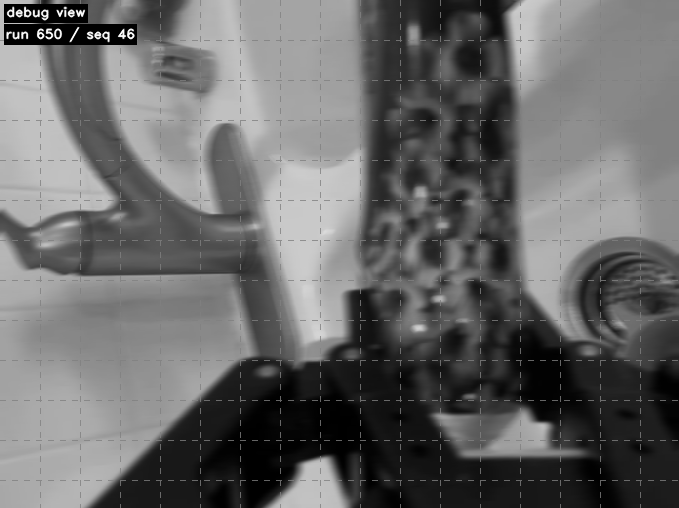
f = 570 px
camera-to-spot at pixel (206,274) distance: 0.56 meters.
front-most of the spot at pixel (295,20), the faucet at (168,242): The faucet at (168,242).
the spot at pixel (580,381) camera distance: 0.11 meters.
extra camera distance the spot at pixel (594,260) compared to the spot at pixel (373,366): 0.35 meters.
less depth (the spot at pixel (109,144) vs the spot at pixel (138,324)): The spot at pixel (109,144).
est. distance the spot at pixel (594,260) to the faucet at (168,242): 0.35 meters.
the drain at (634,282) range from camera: 0.45 meters.
